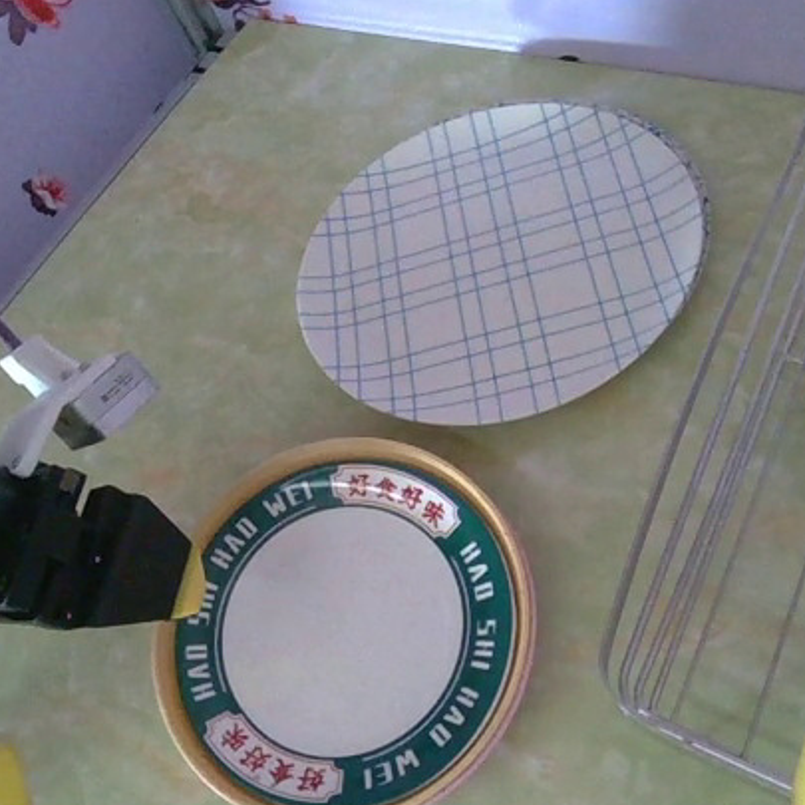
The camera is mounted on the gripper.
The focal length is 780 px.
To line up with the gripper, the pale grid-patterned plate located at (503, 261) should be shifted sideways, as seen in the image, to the left.
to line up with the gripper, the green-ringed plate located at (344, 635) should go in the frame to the right.
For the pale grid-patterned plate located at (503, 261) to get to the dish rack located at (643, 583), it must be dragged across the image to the right.
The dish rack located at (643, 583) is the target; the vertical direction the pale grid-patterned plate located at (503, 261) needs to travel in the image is down.
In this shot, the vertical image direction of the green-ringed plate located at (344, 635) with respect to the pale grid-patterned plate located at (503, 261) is down.
